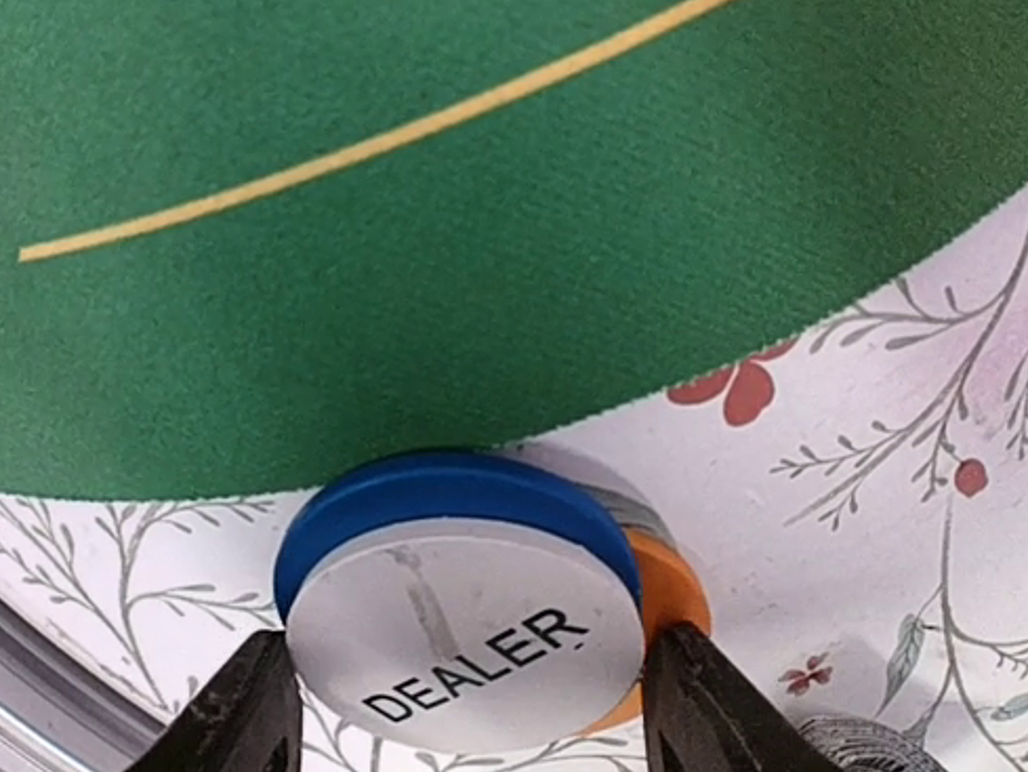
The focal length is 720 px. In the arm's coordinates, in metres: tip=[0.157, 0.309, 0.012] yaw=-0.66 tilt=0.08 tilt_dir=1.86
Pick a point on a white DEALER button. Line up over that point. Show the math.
White DEALER button: pixel (455, 636)
Where the gripper would land: (471, 663)
Offset right in the image ≈ -0.002 m
Offset up in the image ≈ 0.015 m
Image right, in the arm's axes = (cos(yaw), sin(yaw)) = (cos(-0.66), sin(-0.66)) = (0.790, -0.613)
Image up, in the arm's axes = (-sin(yaw), cos(yaw)) = (0.613, 0.790)
Move = offset right × image right + offset up × image up = -0.002 × (0.790, -0.613) + 0.015 × (0.613, 0.790) = (0.008, 0.013) m
New position = tip + move = (0.157, 0.309) + (0.008, 0.013) = (0.165, 0.322) m
Distance to move = √(0.008² + 0.013²) = 0.015 m
Lined up already (within 0.02 m)? 0.015 < 0.02, so yes
